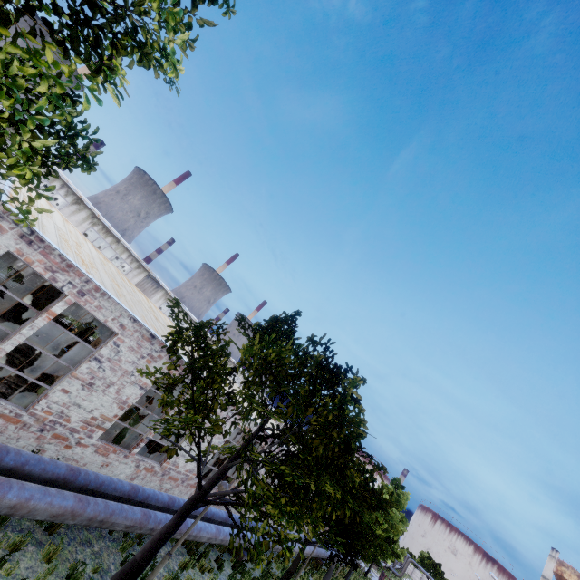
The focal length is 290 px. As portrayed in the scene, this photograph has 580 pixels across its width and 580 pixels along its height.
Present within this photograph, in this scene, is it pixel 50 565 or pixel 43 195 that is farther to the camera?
pixel 50 565

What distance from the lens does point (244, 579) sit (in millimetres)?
12969

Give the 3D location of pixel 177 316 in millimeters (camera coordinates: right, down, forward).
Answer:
(-2892, 685, 7434)

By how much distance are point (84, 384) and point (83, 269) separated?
384 cm

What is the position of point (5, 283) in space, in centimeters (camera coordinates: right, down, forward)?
(-1613, -39, 1647)

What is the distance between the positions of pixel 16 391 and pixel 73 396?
13.1 ft

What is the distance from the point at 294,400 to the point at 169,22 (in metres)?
7.06

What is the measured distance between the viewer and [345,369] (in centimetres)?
972

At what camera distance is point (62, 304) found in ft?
26.9

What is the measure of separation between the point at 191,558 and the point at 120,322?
29.7 feet

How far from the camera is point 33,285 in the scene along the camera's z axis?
17375 mm

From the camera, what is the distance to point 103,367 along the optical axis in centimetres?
957

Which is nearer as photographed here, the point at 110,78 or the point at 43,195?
the point at 110,78

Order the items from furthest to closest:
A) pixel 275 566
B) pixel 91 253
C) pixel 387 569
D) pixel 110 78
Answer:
pixel 387 569
pixel 275 566
pixel 91 253
pixel 110 78

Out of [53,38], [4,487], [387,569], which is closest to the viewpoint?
[53,38]

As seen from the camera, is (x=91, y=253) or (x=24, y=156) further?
(x=91, y=253)

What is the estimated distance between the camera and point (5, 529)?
6.62 m

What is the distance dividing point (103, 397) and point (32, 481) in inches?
121

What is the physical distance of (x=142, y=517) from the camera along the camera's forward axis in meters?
8.55

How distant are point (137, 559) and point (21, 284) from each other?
682 inches

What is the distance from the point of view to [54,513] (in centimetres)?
653

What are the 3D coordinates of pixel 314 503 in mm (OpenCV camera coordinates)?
(506, 4496, 6109)

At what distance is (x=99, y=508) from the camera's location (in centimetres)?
743
